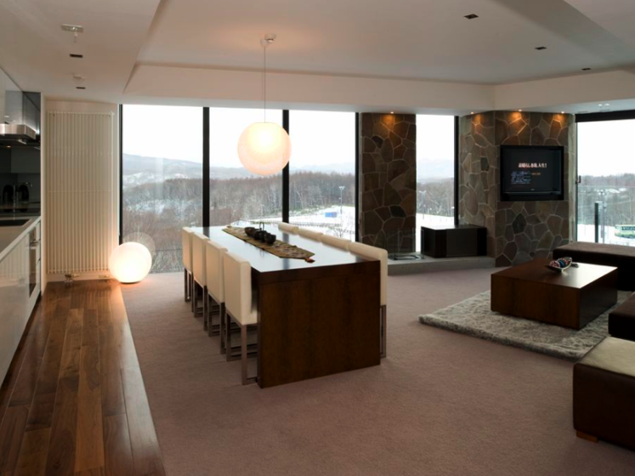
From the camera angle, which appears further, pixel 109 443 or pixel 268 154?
pixel 268 154

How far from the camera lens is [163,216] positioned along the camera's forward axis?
285 inches

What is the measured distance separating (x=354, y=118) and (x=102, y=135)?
11.9 feet

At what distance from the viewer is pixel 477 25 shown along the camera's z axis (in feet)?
14.9

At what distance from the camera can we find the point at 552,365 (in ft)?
11.9

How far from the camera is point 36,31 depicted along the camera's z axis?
136 inches

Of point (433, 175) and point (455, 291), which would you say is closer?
point (455, 291)

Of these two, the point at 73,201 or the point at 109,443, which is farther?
the point at 73,201

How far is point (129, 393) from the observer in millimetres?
3233

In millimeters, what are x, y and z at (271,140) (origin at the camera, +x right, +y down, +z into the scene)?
(-435, -922, 4858)

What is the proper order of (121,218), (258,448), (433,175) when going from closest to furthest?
(258,448), (121,218), (433,175)

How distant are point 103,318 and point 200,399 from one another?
87.1 inches

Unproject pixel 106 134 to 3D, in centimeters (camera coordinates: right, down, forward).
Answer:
(-268, -131, 655)

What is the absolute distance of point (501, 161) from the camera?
25.1 feet

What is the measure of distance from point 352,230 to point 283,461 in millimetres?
5717

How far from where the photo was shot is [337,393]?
126 inches

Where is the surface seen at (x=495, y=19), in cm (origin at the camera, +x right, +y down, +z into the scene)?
(151, -186, 435)

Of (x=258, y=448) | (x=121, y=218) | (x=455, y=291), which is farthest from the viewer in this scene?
(x=121, y=218)

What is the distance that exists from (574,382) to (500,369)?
0.98 meters

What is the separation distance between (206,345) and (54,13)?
8.35 ft

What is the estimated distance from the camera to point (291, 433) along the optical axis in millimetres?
2716

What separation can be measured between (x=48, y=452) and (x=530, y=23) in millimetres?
4750

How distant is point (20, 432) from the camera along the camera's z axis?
8.93ft
